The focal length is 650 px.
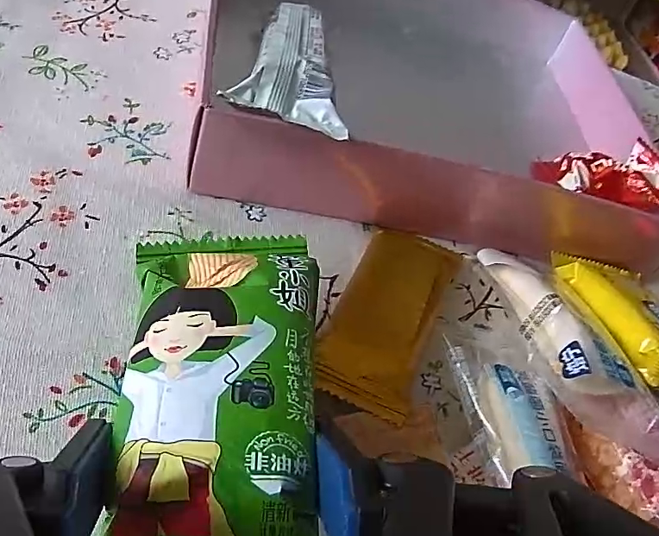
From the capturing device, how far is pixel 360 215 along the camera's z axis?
271 millimetres

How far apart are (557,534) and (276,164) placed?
0.629 feet

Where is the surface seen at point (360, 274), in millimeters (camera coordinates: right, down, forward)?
(11, 2, 238)

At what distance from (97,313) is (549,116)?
1.006 ft

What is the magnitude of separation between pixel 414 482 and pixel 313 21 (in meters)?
0.253

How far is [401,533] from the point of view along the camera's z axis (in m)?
0.082

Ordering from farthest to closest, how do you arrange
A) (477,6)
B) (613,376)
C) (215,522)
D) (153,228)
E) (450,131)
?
(477,6) → (450,131) → (153,228) → (613,376) → (215,522)

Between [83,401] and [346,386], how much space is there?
83 mm

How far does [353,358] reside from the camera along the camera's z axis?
20.6 centimetres

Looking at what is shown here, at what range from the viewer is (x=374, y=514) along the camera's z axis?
0.095m

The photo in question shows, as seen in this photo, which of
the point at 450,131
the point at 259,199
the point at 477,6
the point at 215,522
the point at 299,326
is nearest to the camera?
the point at 215,522

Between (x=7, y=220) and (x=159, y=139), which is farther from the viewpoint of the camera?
(x=159, y=139)

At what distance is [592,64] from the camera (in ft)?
1.263

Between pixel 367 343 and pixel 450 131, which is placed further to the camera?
pixel 450 131

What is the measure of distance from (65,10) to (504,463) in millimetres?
306

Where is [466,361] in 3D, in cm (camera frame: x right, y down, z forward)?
(5.5, 3.6, 24.9)

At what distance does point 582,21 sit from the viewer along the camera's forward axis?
1.282 metres

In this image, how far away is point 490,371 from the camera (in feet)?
0.721

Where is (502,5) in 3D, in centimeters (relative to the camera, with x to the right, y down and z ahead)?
(12.2, -17.4, 39.8)

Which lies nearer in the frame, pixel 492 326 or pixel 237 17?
pixel 492 326

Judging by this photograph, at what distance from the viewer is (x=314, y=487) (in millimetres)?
118

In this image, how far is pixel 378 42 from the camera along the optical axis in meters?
0.375
